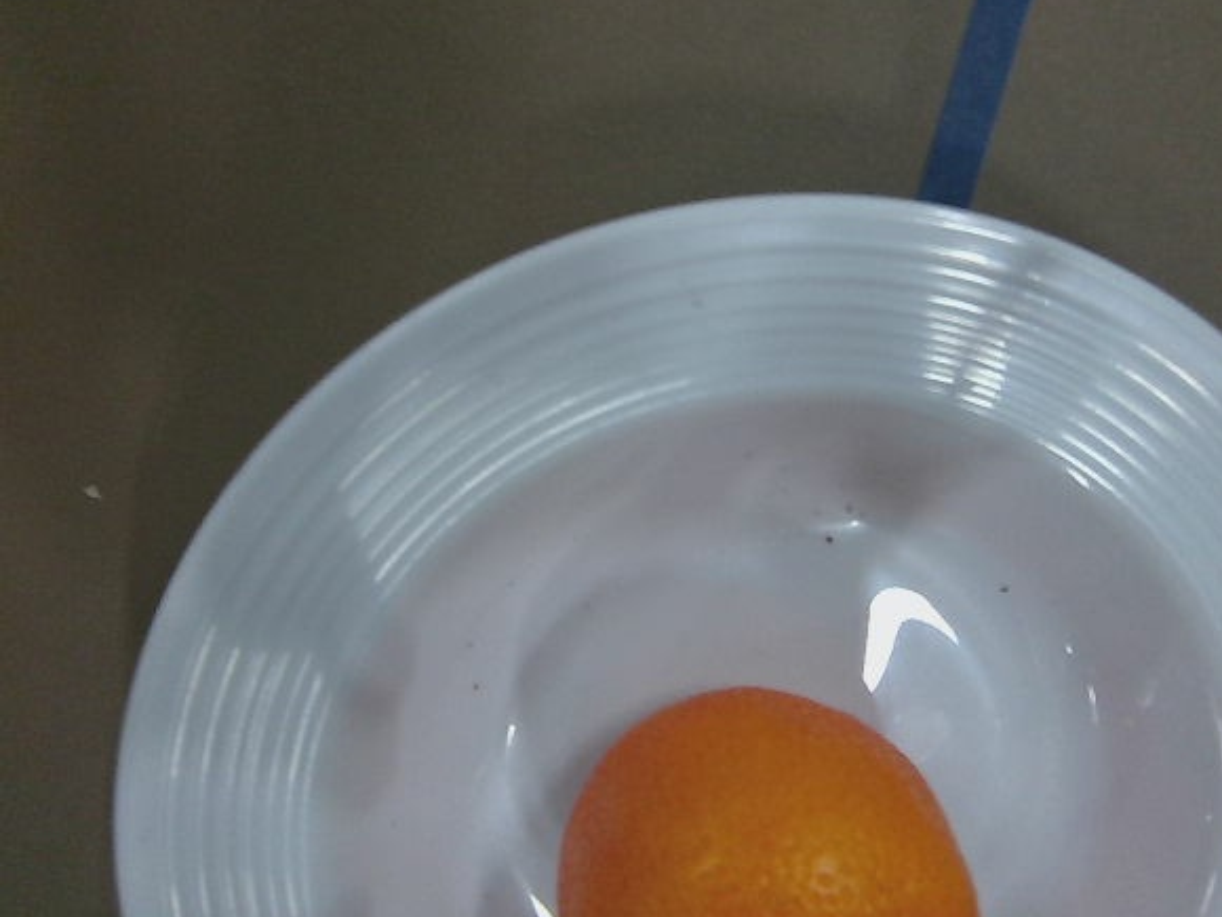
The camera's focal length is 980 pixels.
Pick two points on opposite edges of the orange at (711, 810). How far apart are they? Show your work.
Real size ≈ 5.9 cm
Edge pixels: (574, 810), (940, 810)
Size in the image = 940 − 574 = 366 px
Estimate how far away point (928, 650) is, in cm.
17.9
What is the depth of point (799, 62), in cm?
17.1
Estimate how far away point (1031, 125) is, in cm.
17.6
